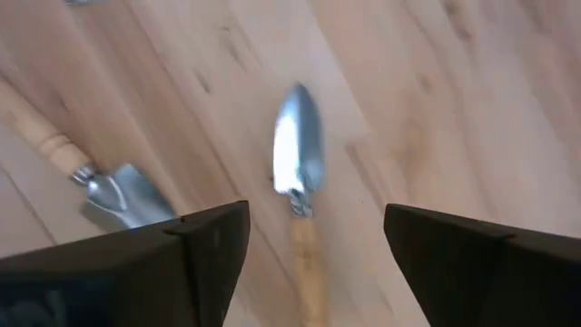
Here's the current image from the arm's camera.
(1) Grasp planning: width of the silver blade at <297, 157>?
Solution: about 31 mm
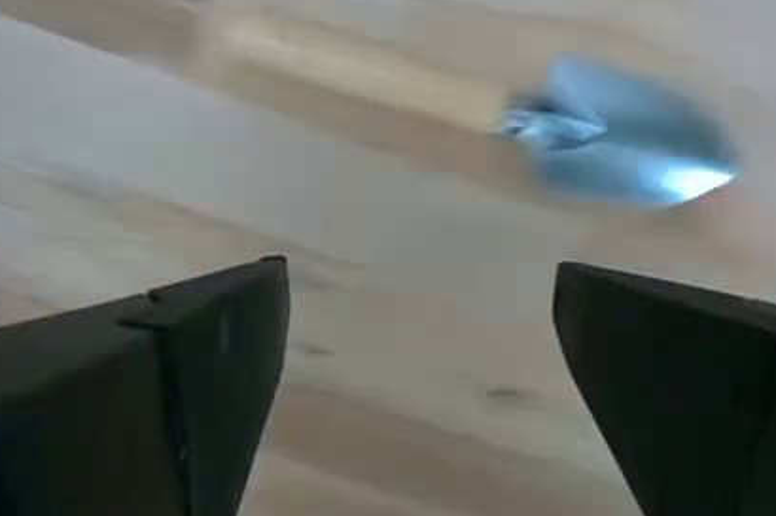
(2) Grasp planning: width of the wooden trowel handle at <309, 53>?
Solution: about 19 mm
